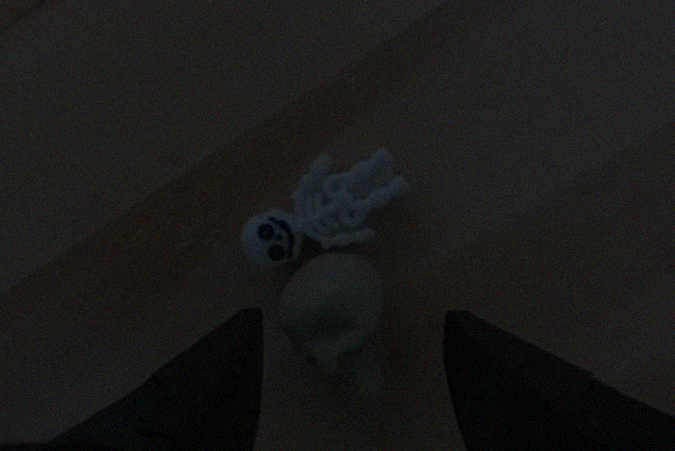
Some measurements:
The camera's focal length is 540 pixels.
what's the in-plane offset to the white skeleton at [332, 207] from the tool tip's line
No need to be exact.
0 in left; 1 in up.
